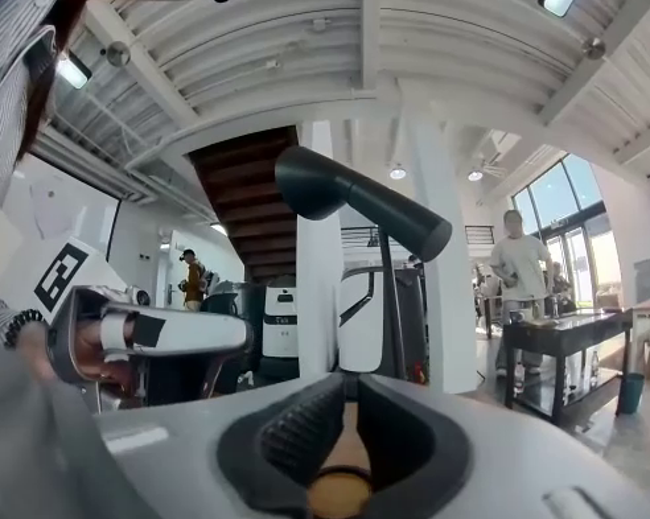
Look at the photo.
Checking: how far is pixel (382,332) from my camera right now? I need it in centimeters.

Estimated at 137 cm.

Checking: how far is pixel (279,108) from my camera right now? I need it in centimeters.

Estimated at 150 cm.

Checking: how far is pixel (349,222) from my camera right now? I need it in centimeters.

Estimated at 744 cm.

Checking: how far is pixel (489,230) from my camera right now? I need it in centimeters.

Estimated at 609 cm.

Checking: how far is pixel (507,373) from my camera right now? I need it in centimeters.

Estimated at 88 cm.

